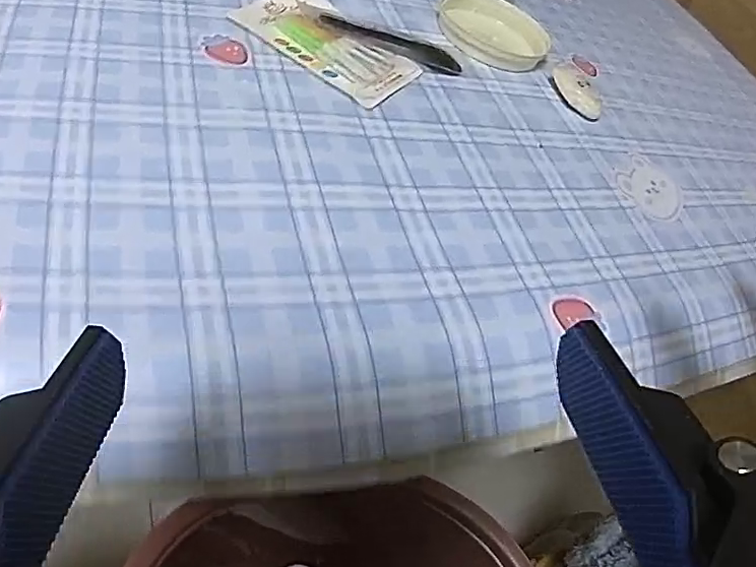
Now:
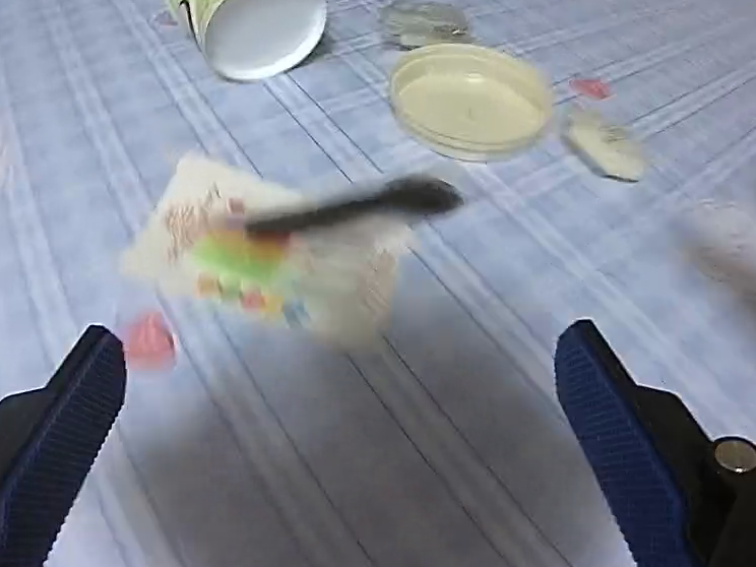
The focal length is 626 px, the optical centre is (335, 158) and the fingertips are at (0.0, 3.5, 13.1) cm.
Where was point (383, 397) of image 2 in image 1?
[367, 131]
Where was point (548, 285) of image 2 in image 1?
[499, 135]
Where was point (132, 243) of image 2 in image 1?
[239, 8]
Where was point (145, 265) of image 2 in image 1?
[244, 19]
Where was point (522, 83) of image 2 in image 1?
[532, 36]
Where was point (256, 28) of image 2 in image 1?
out of view
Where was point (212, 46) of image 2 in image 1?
out of view
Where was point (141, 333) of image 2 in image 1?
[229, 46]
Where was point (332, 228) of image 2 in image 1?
[371, 44]
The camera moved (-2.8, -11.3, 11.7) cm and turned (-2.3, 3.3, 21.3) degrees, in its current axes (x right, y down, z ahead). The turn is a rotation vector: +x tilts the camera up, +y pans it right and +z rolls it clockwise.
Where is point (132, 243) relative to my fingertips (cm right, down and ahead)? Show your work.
Match in image 1: (239, 8)
Lens distortion: small
With the camera's turn undone = (239, 8) rotated by (2.3, -3.3, -21.3) degrees = (148, 33)
Shift in y = 33 - 243 = -210 px
Pixels from centre = 33 - 158 = -125 px
Depth = (focal length * move down - pixels from centre * move ahead) / shift = (626 * (-11.3) - (-125) * 11.7) / (-210) = (-7073.8 - (-1462.5)) / (-210) = -5611.3 / (-210) = 26.7 cm
Right of the camera ~ -9.1 cm
Down from the camera ~ 3.8 cm
From the fingertips = (right, down, depth) - fingertips = (-9.1, 3.8, 26.7) - (0.0, 3.5, 13.1) = (-9.1, 0.3, 13.6) cm
Would closing now pinch that exact spot? no
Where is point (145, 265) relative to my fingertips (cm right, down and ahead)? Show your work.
Match in image 1: (244, 19)
Lens distortion: small
With the camera's turn undone = (244, 19) rotated by (2.3, -3.3, -21.3) degrees = (157, 41)
Shift in y = 41 - 265 = -224 px
Pixels from centre = 41 - 158 = -117 px
Depth = (focal length * move down - pixels from centre * move ahead) / shift = (626 * (-11.3) - (-117) * 11.7) / (-224) = (-7073.8 - (-1368.9)) / (-224) = -5704.9 / (-224) = 25.5 cm
Right of the camera ~ -8.1 cm
Down from the camera ~ 4.6 cm
From the fingertips = (right, down, depth) - fingertips = (-8.1, 4.6, 25.5) - (0.0, 3.5, 13.1) = (-8.1, 1.1, 12.4) cm
Would closing now pinch that exact spot? no
